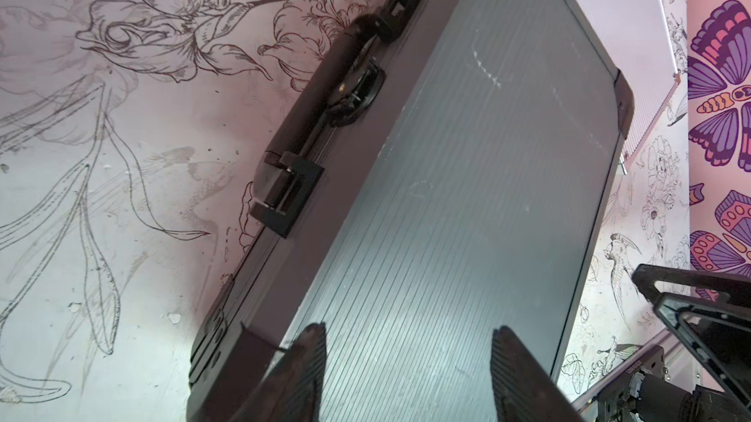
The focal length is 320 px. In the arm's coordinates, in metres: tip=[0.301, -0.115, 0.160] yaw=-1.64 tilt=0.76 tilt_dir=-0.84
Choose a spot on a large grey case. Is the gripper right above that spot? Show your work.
Large grey case: pixel (437, 245)
Spot straight below the gripper: (349, 294)
Gap right in the picture ~ 0.046 m
Gap up in the picture ~ 0.015 m
Picture right, in the arm's axes = (cos(yaw), sin(yaw)) = (cos(-1.64), sin(-1.64)) = (-0.069, -0.998)
Picture up, in the arm's axes = (-sin(yaw), cos(yaw)) = (0.998, -0.069)
Move = gap right * picture right + gap up * picture up = 0.046 * (-0.069, -0.998) + 0.015 * (0.998, -0.069) = (0.012, -0.047) m
Target = tip + move = (0.301, -0.115) + (0.012, -0.047) = (0.313, -0.162) m
Length of the move = sqrt(0.012**2 + (-0.047)**2) = 0.049 m
Lined up (within 0.02 m)? 0.049 >= 0.02, so no
